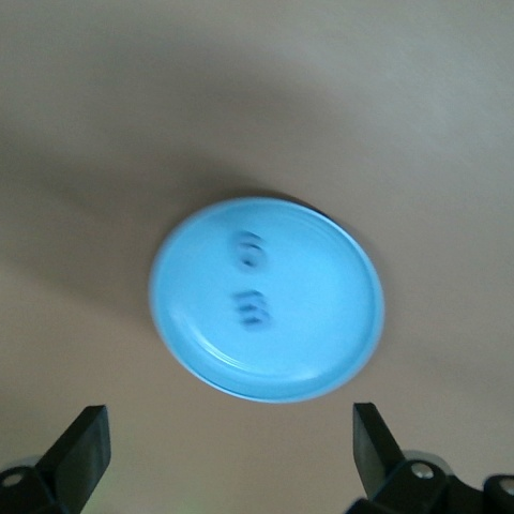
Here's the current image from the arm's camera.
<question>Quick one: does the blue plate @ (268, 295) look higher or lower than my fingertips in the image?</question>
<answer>Higher.</answer>
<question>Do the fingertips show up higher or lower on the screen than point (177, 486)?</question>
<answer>Higher.</answer>
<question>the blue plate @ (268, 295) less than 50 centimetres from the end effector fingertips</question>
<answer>Yes.</answer>
